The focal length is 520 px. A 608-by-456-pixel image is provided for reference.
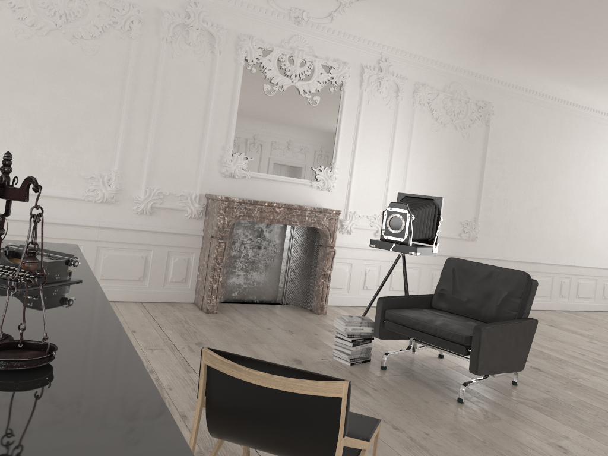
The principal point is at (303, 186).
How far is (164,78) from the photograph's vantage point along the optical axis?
5.65m

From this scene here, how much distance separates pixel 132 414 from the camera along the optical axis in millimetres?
1029

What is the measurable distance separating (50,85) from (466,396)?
4673 millimetres

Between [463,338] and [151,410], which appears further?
[463,338]

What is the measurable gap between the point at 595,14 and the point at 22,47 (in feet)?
20.0

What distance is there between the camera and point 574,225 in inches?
351

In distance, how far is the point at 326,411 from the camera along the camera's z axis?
1769 mm

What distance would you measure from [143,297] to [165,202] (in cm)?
105

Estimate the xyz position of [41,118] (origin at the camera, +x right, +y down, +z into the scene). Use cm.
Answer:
(-256, -66, 512)

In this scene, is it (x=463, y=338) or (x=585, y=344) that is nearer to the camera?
(x=463, y=338)

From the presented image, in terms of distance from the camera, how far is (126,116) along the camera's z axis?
215 inches

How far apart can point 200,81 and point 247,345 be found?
115 inches

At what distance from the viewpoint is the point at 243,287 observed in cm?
629

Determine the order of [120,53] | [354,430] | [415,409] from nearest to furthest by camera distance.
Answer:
[354,430] < [415,409] < [120,53]

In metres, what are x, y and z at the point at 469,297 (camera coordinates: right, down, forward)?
(1.46, 0.98, 4.60)

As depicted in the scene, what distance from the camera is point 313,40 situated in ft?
21.2

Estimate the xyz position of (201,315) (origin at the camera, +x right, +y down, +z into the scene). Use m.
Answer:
(-1.05, 1.33, 5.39)

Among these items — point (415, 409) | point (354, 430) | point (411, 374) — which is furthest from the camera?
point (411, 374)

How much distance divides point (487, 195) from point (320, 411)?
677 centimetres

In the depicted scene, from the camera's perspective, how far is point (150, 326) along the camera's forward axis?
15.7ft

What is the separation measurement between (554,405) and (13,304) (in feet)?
12.9

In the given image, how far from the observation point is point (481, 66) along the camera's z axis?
769cm

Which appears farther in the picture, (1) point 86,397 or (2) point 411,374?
(2) point 411,374
